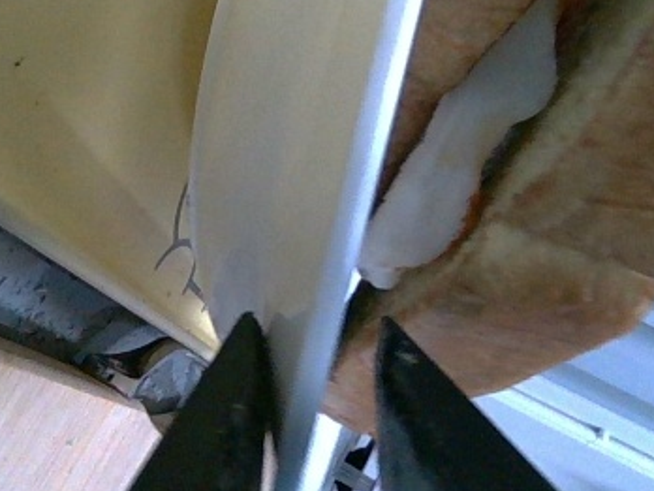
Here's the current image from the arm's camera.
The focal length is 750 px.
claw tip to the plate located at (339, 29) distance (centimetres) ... 4.3
